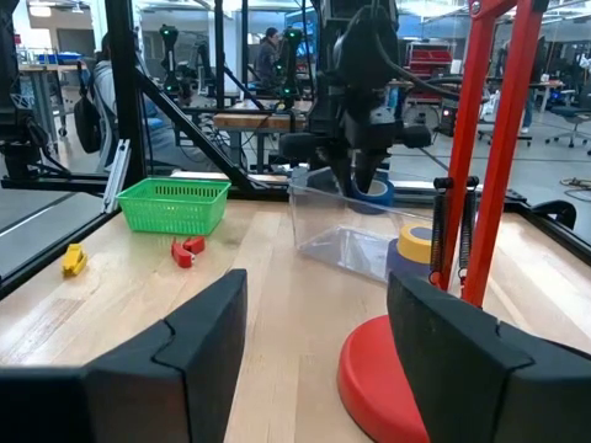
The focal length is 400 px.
### Who is nearer to the camera, pixel (352, 52) or pixel (265, 107)?
Pixel (352, 52).

### Estimate the camera's range to pixel (569, 187). (in cm)
358.9 centimeters.

### For this image, determine the depth of pixel (149, 332). (in cm)
6.8 centimeters.

### Could you check if pixel (340, 286) is closer to the camera than 30 centimeters? Return a boolean.
False

### Depth of pixel (219, 364) from the viewer (cm)?
7.6 centimeters.

### Between pixel (472, 57) and pixel (265, 107), what's the distance (cm)?
198.7 centimeters.

